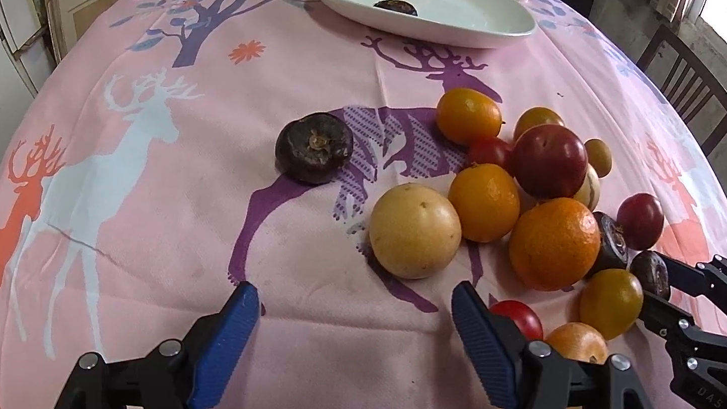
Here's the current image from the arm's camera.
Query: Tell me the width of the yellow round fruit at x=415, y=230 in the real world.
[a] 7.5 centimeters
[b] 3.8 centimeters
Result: b
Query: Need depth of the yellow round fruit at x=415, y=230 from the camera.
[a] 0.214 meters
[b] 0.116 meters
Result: b
